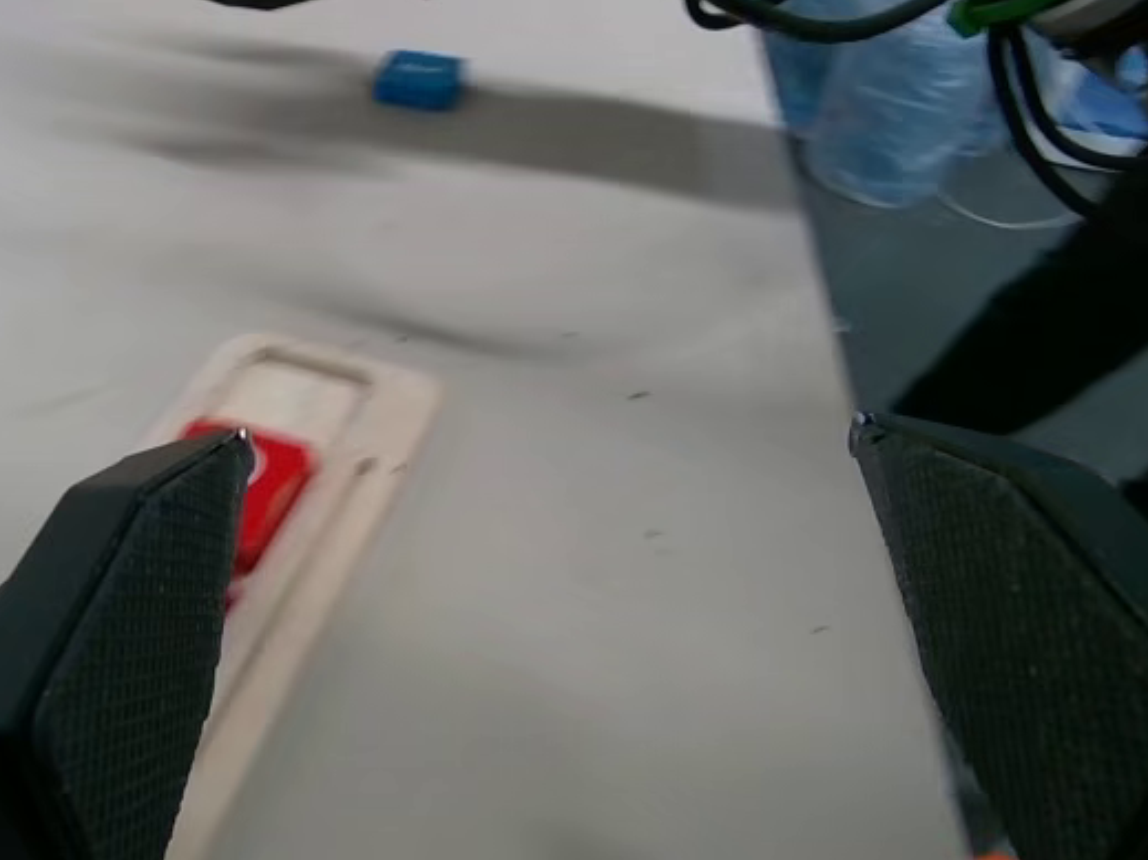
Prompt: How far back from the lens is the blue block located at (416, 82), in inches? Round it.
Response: approximately 13 in

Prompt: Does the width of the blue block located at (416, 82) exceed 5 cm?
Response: no

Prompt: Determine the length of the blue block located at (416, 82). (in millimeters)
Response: approximately 34 mm

